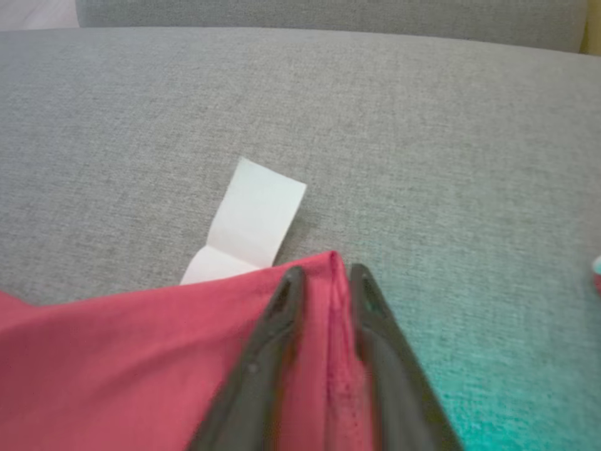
**Work out how far the garment @ (108, 364) is from the camera's viewpoint. (Unit: metres)**
Roughly 0.090 m.

**Estimate depth: the white label @ (253, 219). (Unit: metres)**
Roughly 0.114 m.

**Guess how far the spot at (55, 36) is from the lens. (Unit: metres)**
Roughly 0.227 m.

**The white label @ (253, 219) and the garment @ (108, 364): distance, in metres?**
Roughly 0.063 m.

